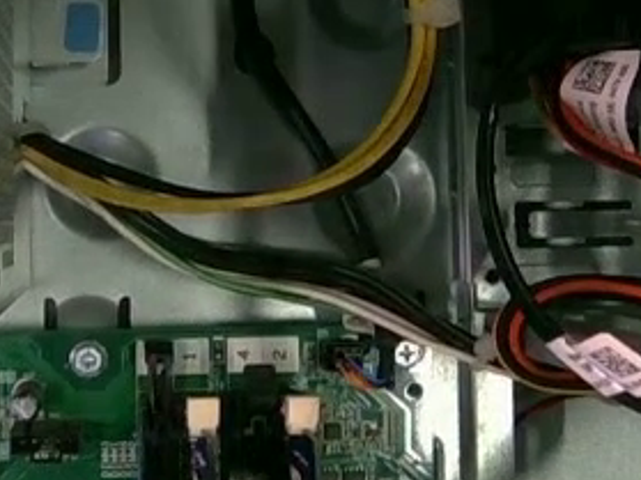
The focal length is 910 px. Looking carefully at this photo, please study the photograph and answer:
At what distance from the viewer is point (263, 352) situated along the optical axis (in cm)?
21.0

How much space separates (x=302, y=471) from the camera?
195 mm

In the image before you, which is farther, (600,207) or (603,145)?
(600,207)

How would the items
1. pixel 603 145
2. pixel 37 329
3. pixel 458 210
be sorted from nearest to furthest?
pixel 603 145
pixel 37 329
pixel 458 210

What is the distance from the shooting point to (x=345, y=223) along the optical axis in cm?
22.4

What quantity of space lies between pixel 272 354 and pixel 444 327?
0.126ft

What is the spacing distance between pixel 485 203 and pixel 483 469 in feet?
0.291

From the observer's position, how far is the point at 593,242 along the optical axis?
0.233 m

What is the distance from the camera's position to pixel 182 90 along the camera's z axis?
21.5cm

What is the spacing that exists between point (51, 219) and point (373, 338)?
3.12 inches

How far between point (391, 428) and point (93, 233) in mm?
82

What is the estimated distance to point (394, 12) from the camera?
227 mm

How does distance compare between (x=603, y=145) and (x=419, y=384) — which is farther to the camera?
(x=419, y=384)

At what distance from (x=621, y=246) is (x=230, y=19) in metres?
0.109

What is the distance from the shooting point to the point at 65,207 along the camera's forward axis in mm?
209

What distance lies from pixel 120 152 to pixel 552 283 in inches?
3.90

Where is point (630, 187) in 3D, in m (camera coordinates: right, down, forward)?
(0.074, -0.013, 0.236)

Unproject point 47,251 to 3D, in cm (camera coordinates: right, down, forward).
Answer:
(-6.4, 0.3, 20.8)

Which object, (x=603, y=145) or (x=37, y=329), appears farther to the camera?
(x=37, y=329)

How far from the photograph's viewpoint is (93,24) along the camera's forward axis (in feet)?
0.688

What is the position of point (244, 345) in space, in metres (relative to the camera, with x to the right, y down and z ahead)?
(-0.018, 0.024, 0.209)

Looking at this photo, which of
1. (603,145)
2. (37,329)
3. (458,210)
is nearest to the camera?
(603,145)

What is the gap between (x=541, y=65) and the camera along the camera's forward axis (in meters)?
0.179
